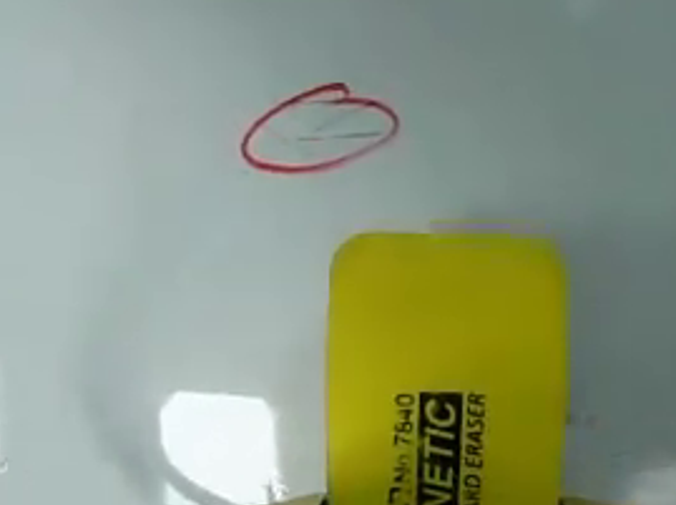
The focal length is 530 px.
> The eraser near x=443, y=468 and point x=488, y=28: distance?
13.3 centimetres.
> I need to know if the eraser near x=443, y=468 is closer than 4.7 centimetres to the camera. Answer yes or no.
No.
> the camera and point x=443, y=146 more than 20 centimetres apart? Answer yes or no.
No.
> Camera distance of point x=111, y=214?
18.3 centimetres.
> What's the camera depth reading for point x=373, y=76?
16.3 centimetres.
